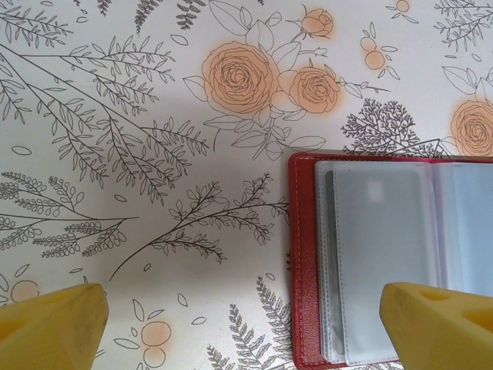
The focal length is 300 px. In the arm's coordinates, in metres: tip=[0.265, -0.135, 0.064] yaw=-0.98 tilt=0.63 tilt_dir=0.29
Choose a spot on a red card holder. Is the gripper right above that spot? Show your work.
Red card holder: at (306, 352)
Where the gripper would land: (231, 273)
Offset right in the image ≈ 0.035 m
Offset up in the image ≈ -0.038 m
Image right, in the arm's axes = (cos(yaw), sin(yaw)) = (cos(-0.98), sin(-0.98)) = (0.557, -0.830)
Image up, in the arm's axes = (-sin(yaw), cos(yaw)) = (0.830, 0.557)
Move = offset right * image right + offset up * image up = 0.035 * (0.557, -0.830) + (-0.038) * (0.830, 0.557) = (-0.012, -0.050) m
New position = tip + move = (0.265, -0.135) + (-0.012, -0.050) = (0.253, -0.185) m
Length of the move = sqrt((-0.012)^2 + (-0.050)^2) = 0.051 m
Lined up (within 0.02 m)? 0.051 >= 0.02, so no
